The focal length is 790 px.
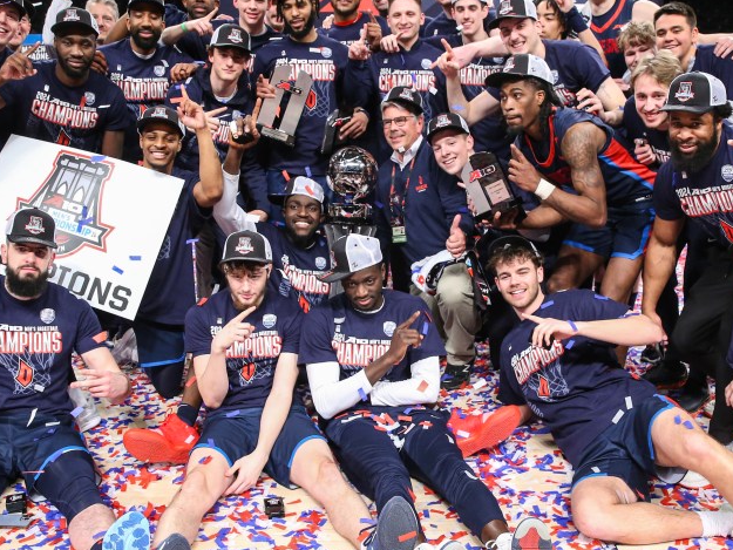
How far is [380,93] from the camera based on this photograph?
5.79 meters

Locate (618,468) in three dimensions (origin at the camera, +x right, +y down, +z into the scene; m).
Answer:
(1.14, 0.88, 3.50)

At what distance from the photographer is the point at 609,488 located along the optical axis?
3.40m

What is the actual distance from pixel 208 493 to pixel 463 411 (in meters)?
1.74

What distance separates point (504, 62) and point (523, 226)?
1227mm

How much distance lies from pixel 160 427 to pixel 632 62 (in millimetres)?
3926

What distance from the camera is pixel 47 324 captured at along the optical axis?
378 centimetres

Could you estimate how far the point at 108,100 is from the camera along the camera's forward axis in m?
5.23

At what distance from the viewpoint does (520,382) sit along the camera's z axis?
13.0 ft

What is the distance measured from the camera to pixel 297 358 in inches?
157

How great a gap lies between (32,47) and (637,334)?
405cm

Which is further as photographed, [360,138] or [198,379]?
[360,138]

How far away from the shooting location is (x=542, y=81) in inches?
179

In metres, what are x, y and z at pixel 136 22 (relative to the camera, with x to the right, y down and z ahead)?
(-1.62, -1.78, 5.68)

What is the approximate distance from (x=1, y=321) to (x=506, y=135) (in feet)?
10.8

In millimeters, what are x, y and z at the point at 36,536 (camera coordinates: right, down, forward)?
(-1457, 1159, 3499)

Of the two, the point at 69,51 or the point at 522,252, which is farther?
the point at 69,51

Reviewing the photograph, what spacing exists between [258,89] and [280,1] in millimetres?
737

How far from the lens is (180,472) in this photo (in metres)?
4.11

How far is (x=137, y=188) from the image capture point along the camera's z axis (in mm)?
4925

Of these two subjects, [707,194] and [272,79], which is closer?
[707,194]
